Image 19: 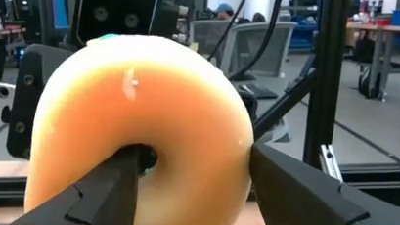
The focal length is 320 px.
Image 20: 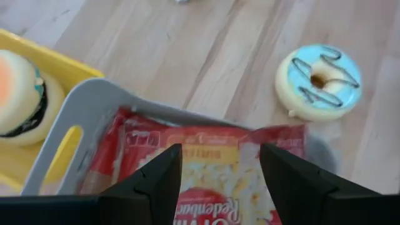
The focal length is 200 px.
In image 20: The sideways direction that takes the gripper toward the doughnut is right.
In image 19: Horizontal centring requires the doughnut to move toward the right.
